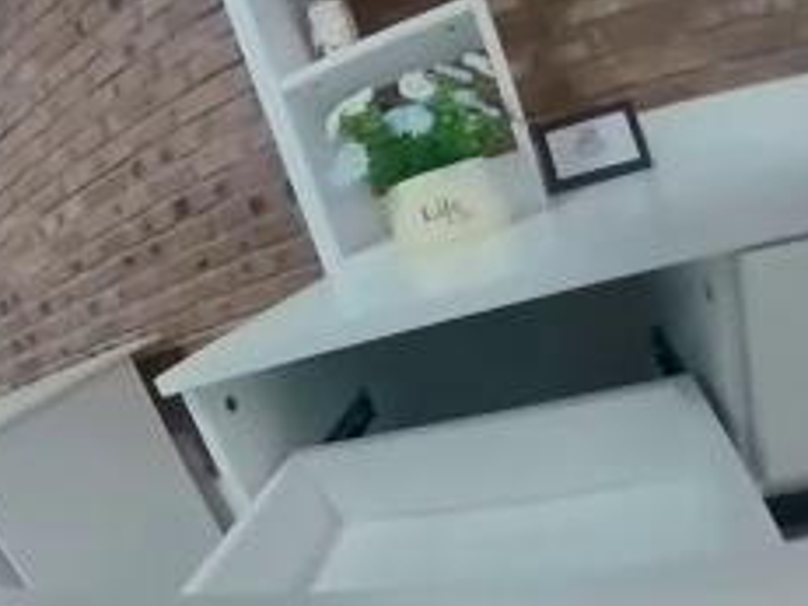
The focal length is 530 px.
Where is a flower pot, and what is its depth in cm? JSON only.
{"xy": [435, 211], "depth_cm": 50.3}
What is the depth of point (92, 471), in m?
0.938
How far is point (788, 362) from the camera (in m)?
0.250
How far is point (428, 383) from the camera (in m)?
0.739
